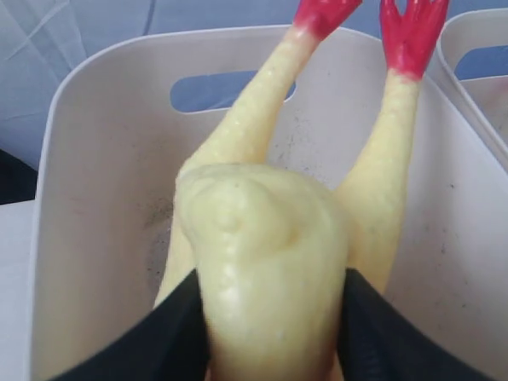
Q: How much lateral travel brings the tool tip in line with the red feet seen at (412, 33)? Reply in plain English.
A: The lateral move that lines the hand up with the red feet seen at (412, 33) is 6.0 centimeters right.
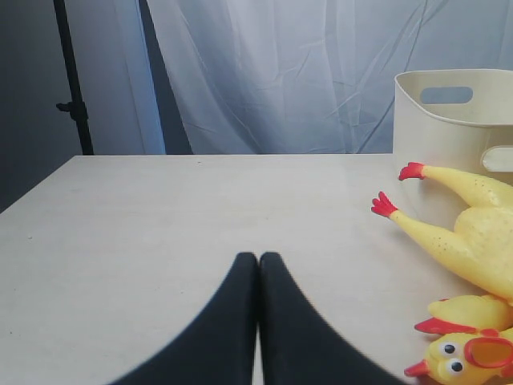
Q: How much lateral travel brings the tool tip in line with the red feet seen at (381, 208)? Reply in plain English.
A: The lateral move that lines the hand up with the red feet seen at (381, 208) is 14.2 centimeters right.
